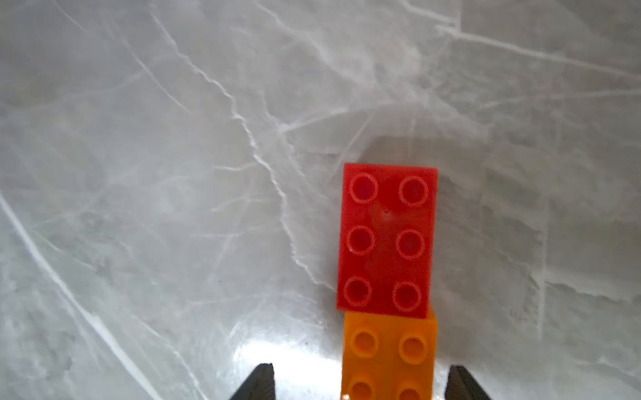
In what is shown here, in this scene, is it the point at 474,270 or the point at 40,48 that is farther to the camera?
the point at 40,48

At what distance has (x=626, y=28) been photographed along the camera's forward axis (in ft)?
0.322

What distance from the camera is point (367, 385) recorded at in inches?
4.06

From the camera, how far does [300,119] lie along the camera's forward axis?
0.128 m

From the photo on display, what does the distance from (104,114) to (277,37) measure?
0.084 metres

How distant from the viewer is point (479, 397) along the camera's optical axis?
0.073 metres

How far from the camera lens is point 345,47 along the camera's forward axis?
12.3cm

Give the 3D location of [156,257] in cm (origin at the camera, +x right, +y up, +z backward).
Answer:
(-7.1, -2.4, -14.5)

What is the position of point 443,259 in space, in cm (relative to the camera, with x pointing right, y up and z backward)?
(4.9, -2.2, -11.4)

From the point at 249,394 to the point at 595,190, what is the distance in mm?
132

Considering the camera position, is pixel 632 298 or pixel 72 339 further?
pixel 72 339

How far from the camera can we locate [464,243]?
0.112 meters

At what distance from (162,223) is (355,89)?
99 millimetres

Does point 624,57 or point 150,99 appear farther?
point 150,99

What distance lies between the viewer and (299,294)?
0.129 metres

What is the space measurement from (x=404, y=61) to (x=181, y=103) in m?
0.095

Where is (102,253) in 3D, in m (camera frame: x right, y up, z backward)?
(-0.097, -0.023, -0.151)

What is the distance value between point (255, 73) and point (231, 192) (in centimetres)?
4.7

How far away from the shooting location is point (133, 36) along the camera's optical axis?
0.477ft

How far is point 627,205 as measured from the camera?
98 millimetres

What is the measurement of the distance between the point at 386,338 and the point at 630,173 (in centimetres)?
10.6
